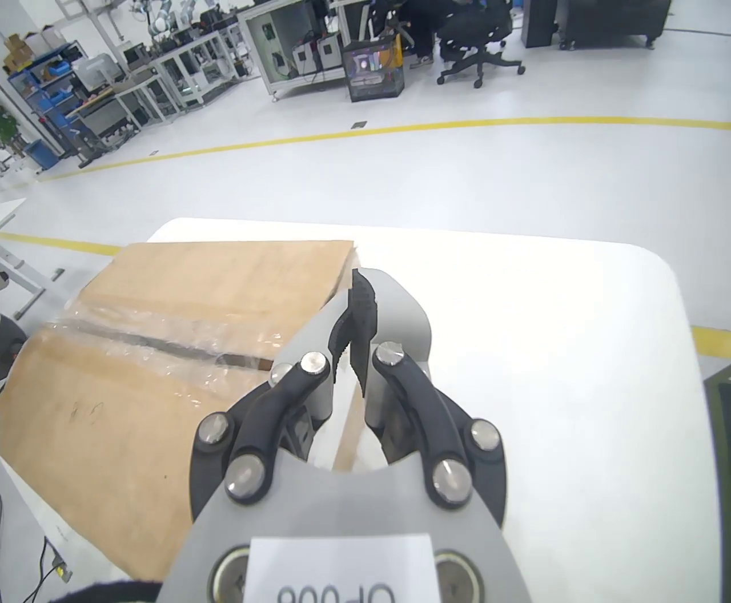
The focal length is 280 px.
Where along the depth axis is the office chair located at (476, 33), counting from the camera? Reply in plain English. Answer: Estimated at 199.4 centimeters.
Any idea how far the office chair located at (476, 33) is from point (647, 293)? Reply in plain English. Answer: Straight line: 272.7 centimeters.
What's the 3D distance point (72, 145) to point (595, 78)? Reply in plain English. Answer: approx 630.4 centimeters
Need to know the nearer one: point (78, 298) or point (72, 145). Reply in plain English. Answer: Point (78, 298) is in front.
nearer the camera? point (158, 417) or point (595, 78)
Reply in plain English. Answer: The nearer one is point (158, 417).
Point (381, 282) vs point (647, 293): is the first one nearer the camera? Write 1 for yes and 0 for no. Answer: 1
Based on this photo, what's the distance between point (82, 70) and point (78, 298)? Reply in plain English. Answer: About 583.5 centimeters, straight-line.
